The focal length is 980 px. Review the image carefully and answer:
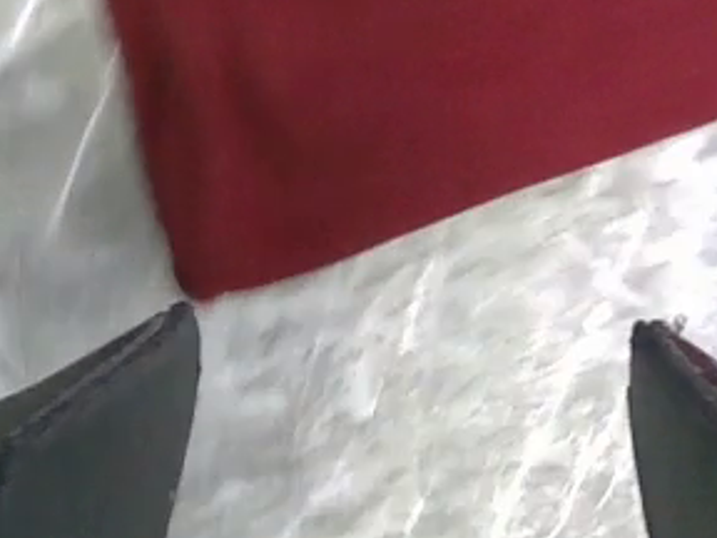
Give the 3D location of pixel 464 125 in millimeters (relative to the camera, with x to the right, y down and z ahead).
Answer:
(30, -40, 270)

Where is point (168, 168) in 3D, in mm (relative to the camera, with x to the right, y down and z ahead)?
(-44, -24, 231)

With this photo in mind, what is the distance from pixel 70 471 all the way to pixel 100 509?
0.010 metres

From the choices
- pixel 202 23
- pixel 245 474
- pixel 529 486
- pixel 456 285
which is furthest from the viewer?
pixel 529 486

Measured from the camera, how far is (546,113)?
284 millimetres

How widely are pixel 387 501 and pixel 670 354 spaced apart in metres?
0.180

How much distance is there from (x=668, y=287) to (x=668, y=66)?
3.11 inches

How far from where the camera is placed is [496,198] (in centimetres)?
28.6

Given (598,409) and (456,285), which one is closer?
(456,285)

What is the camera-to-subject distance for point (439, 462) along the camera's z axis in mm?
299

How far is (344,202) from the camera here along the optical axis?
257 mm

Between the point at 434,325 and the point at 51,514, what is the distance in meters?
0.192

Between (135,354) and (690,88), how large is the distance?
243 millimetres

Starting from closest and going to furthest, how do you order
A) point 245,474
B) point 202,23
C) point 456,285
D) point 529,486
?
point 202,23, point 245,474, point 456,285, point 529,486

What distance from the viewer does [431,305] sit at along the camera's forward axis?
0.927 feet

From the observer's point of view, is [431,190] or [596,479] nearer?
[431,190]

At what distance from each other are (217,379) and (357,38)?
0.306 feet

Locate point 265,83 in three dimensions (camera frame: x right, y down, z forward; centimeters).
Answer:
(-2.2, -4.5, 23.6)

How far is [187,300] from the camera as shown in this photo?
0.799ft

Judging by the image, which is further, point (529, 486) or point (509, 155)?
point (529, 486)

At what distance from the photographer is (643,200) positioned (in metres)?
0.319

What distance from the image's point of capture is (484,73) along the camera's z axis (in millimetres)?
267

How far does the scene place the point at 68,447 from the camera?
0.104 meters
